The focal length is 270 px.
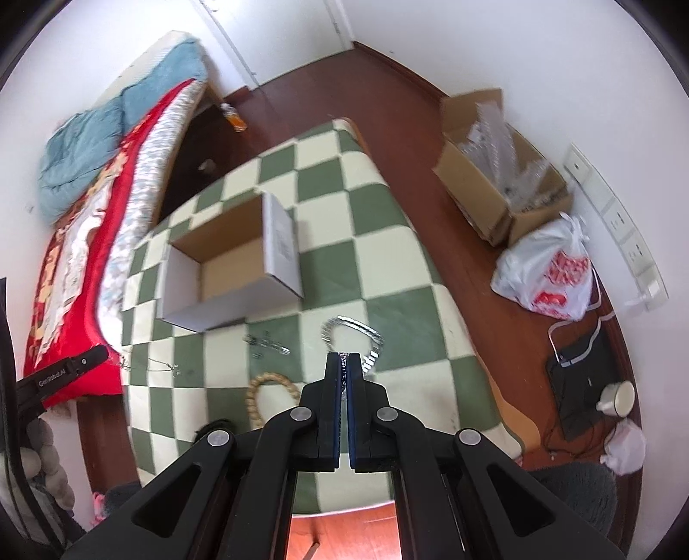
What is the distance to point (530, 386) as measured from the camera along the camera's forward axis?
53.4cm

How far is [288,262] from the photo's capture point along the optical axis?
300 millimetres

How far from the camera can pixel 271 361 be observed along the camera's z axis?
0.954ft

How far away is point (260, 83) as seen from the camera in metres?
1.730

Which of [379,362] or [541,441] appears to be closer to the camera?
[379,362]

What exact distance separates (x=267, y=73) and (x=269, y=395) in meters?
2.394

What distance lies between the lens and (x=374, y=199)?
0.337m

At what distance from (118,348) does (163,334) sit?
0.244 metres

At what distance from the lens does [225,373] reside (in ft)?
0.989

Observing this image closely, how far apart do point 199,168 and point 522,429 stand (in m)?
1.743

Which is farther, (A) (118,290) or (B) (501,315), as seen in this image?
(B) (501,315)

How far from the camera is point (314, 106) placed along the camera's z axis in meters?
1.295

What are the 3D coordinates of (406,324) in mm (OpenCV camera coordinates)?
(63, 45, 265)

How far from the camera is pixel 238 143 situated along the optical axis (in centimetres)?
136.9

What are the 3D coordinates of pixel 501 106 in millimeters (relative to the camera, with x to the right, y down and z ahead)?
(483, -545, 589)

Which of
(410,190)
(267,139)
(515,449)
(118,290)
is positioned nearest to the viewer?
(515,449)

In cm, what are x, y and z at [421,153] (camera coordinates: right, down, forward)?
(30.1, -50.2, 93.7)

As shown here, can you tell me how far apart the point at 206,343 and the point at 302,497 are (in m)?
0.237

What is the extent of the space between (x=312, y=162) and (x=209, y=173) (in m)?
1.247

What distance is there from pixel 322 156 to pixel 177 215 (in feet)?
1.089

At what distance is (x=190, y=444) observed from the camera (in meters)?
0.275

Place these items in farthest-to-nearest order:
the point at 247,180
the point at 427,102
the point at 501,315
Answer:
the point at 427,102 > the point at 501,315 > the point at 247,180

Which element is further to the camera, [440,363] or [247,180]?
[247,180]
